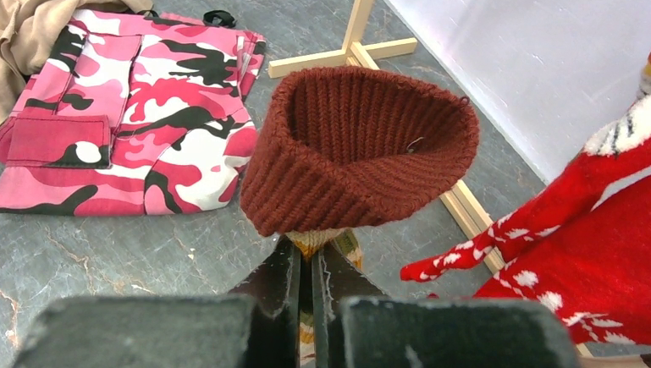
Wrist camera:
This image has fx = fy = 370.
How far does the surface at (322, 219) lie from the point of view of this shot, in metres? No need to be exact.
0.09
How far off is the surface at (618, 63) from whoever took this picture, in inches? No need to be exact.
18
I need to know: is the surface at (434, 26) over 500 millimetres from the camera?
Yes.
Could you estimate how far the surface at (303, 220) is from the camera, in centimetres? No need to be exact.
9
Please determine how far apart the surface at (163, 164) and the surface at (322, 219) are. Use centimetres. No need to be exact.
35
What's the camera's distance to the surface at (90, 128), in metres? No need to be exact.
0.40
